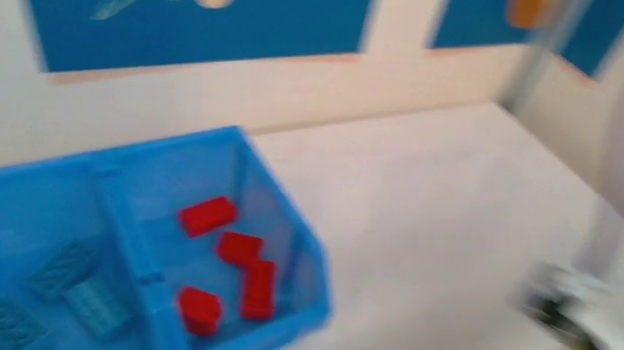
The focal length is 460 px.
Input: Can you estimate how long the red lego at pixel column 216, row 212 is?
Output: 6 cm end to end.
